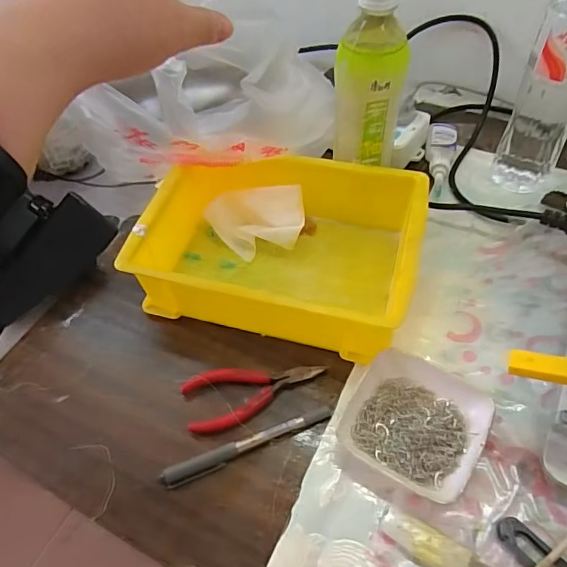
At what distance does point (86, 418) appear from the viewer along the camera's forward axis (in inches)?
15.56

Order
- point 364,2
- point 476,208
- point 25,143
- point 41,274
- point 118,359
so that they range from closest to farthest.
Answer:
point 25,143 → point 41,274 → point 364,2 → point 118,359 → point 476,208

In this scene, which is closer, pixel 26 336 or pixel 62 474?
pixel 62 474

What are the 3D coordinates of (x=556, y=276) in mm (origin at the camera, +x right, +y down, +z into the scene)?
(257, -6, 456)

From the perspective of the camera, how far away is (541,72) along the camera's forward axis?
44.0 cm

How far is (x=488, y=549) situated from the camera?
0.323 metres

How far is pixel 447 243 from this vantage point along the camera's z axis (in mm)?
488

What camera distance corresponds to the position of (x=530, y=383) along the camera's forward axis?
0.397m

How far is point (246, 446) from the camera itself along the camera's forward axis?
1.190ft

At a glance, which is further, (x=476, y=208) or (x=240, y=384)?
(x=476, y=208)

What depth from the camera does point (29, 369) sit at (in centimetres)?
42.5

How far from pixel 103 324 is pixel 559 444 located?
389 millimetres

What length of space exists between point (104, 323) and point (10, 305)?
23.5cm

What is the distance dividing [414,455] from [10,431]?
31.6 centimetres

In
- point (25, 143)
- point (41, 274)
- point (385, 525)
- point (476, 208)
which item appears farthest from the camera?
point (476, 208)

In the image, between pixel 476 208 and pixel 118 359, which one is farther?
pixel 476 208

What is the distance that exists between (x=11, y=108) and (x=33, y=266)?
69mm

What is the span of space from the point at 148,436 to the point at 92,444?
0.043 metres

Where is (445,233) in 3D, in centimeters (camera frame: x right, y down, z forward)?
(16.6, -5.2, 49.5)

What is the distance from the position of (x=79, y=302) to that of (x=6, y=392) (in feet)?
0.334

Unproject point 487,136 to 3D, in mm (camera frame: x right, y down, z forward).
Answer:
(247, -177, 584)

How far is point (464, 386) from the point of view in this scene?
14.91 inches

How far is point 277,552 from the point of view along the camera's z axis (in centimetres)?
33.0
